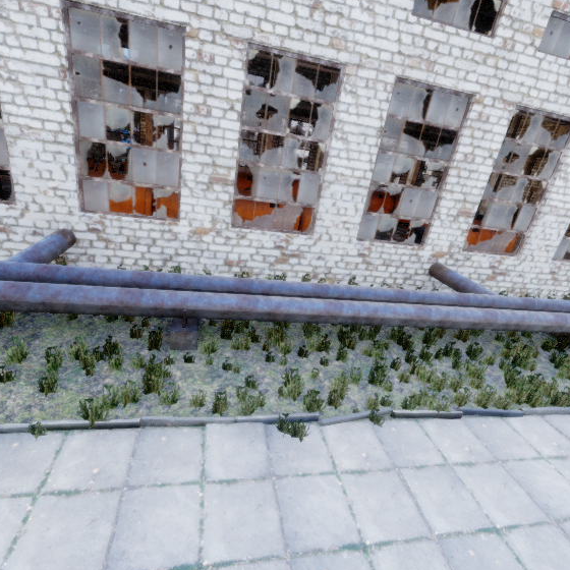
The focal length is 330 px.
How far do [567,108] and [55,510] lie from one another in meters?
17.1

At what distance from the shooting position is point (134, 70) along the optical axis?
23262 millimetres

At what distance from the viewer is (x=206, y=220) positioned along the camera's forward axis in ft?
34.4

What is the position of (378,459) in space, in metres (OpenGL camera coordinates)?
(1.51, -2.85, -5.29)

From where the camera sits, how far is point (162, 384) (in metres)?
5.95

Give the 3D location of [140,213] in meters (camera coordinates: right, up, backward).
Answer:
(-5.65, 2.80, -12.68)

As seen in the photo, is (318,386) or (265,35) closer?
(318,386)

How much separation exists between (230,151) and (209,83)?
178cm

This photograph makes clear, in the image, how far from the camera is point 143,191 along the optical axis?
1256 cm

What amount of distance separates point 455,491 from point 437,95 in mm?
11916

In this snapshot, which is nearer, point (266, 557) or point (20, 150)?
point (266, 557)

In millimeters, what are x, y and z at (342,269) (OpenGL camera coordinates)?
(2129, 578, -12194)

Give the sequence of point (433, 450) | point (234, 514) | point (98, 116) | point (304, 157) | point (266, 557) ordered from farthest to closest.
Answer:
1. point (304, 157)
2. point (98, 116)
3. point (433, 450)
4. point (234, 514)
5. point (266, 557)

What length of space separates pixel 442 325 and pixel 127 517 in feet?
25.0

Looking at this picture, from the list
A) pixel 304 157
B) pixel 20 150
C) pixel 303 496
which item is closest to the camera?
pixel 303 496

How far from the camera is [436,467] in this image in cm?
530

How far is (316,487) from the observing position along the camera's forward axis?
4671 mm

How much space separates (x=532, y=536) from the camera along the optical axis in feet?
14.8

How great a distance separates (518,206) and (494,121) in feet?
76.1

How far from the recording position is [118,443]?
480cm

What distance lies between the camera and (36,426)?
4.72 m

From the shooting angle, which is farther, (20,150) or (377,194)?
(377,194)

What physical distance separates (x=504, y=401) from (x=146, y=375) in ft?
24.1
